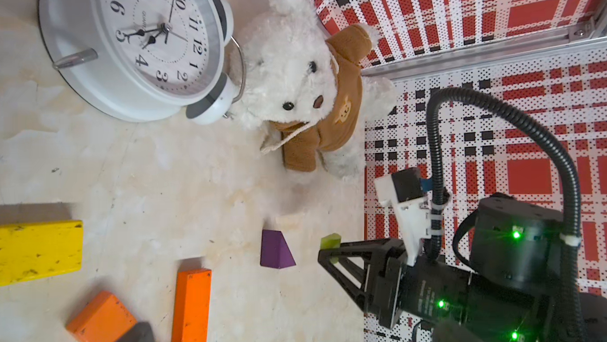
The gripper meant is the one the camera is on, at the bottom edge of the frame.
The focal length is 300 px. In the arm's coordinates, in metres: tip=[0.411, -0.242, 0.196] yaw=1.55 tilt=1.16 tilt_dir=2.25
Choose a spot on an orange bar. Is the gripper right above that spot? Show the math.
Orange bar: pixel (192, 281)
Where the gripper would land: (37, 284)
Gap right in the image ≈ 0.108 m
Gap up in the image ≈ -0.013 m
Image right, in the arm's axes = (cos(yaw), sin(yaw)) = (cos(1.55), sin(1.55)) = (0.021, 1.000)
Image up, in the arm's axes = (-sin(yaw), cos(yaw)) = (-1.000, 0.021)
Move = gap right × image right + gap up × image up = 0.108 × (0.021, 1.000) + (-0.013) × (-1.000, 0.021) = (0.015, 0.108) m
Target = tip + move = (0.411, -0.242) + (0.015, 0.108) = (0.426, -0.134) m
Distance to move = √(0.015² + 0.108²) = 0.109 m
Lined up (within 0.02 m)? 0.109 ≥ 0.02, so no
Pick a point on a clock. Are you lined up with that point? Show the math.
Clock: pixel (135, 26)
Where the gripper would land: (37, 284)
Gap right in the image ≈ 0.016 m
Gap up in the image ≈ 0.151 m
Image right, in the arm's axes = (cos(yaw), sin(yaw)) = (cos(1.55), sin(1.55)) = (0.021, 1.000)
Image up, in the arm's axes = (-sin(yaw), cos(yaw)) = (-1.000, 0.021)
Move = gap right × image right + gap up × image up = 0.016 × (0.021, 1.000) + 0.151 × (-1.000, 0.021) = (-0.151, 0.019) m
Target = tip + move = (0.411, -0.242) + (-0.151, 0.019) = (0.260, -0.223) m
Distance to move = √((-0.151)² + 0.019²) = 0.152 m
Lined up (within 0.02 m)? 0.152 ≥ 0.02, so no
